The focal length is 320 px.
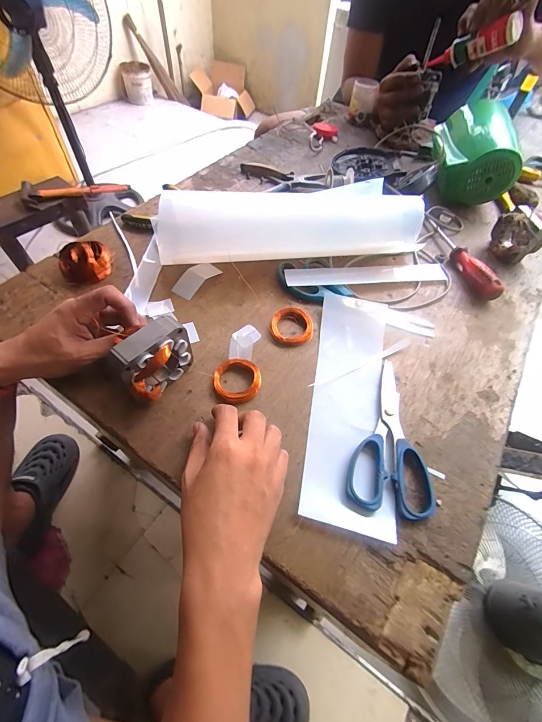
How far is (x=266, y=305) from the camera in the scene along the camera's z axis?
1.481 ft

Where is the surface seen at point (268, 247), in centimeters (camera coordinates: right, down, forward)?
(-0.4, -16.2, 45.3)

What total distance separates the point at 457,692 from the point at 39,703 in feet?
2.578

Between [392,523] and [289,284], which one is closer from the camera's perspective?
[392,523]

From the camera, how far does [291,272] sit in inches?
18.17

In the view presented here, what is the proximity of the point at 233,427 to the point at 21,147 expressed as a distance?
1.891 m

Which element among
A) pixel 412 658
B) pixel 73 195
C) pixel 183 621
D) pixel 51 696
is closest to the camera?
pixel 183 621

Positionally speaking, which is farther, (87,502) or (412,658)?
(87,502)

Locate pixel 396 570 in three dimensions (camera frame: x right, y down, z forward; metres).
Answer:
(0.113, 0.190, 0.288)

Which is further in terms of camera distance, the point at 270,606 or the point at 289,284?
the point at 270,606

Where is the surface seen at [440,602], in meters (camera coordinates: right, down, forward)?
(0.149, 0.213, 0.281)

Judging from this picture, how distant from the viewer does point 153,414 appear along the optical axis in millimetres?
352

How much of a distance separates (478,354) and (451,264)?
184 millimetres

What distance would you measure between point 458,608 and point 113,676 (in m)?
0.771

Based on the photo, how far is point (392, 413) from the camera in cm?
36.1

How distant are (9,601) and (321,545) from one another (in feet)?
1.230

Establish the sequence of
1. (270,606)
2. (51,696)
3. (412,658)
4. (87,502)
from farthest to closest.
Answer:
(87,502) > (270,606) > (51,696) > (412,658)

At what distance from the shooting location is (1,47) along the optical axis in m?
1.114

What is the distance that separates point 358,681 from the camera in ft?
2.006

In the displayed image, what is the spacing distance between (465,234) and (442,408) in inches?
14.81

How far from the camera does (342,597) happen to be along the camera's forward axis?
27.3 cm

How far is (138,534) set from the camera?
712 mm

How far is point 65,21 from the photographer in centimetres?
100.9
